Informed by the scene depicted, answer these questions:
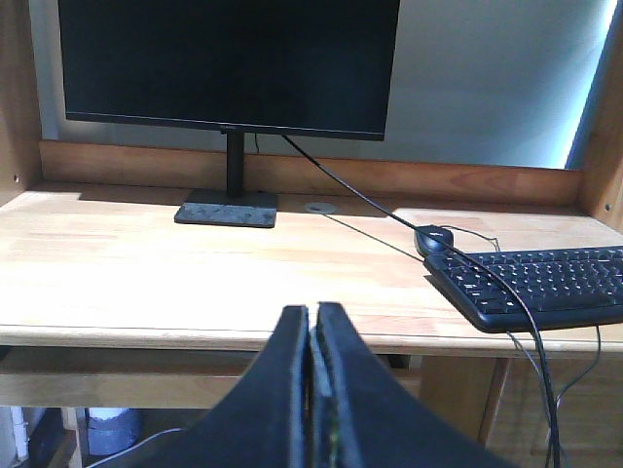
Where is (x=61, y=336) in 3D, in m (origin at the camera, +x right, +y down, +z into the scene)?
(-0.276, 0.131, 0.535)

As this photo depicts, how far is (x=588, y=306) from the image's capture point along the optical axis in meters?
0.607

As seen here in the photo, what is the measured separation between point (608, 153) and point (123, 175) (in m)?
1.007

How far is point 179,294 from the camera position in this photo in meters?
0.622

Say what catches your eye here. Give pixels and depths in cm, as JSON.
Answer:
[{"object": "monitor", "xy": [229, 63], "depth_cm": 80.3}]

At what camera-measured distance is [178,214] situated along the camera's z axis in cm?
87.1

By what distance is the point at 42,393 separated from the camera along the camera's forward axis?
0.576 metres

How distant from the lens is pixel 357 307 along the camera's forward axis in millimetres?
631

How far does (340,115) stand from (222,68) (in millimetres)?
213

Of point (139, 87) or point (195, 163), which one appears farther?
point (195, 163)

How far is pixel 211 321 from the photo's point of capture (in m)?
0.572

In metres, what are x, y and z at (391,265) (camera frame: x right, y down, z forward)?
(0.119, 0.073, 0.729)

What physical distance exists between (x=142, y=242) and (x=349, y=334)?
28.27 inches

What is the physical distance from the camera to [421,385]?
0.644 m

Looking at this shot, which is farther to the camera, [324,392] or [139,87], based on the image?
[139,87]

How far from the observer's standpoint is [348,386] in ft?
0.267

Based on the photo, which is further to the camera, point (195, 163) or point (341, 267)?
point (195, 163)

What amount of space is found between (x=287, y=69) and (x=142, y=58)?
239mm
